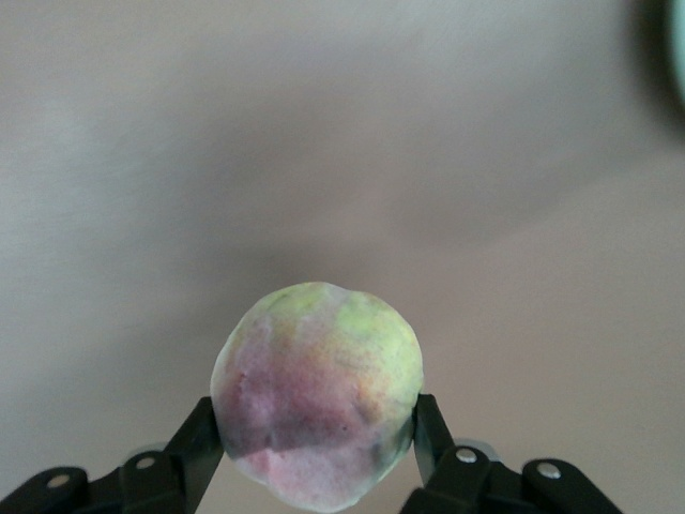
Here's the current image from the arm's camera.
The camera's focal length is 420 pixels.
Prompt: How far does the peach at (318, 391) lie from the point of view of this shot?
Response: 12.4 centimeters

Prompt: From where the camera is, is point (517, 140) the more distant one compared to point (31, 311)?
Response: no

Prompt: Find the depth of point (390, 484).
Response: 38.8 centimeters

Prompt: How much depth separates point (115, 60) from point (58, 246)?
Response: 5.2 centimeters

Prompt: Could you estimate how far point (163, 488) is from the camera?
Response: 9.7 centimeters

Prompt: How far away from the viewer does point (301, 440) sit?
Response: 12.5 centimeters

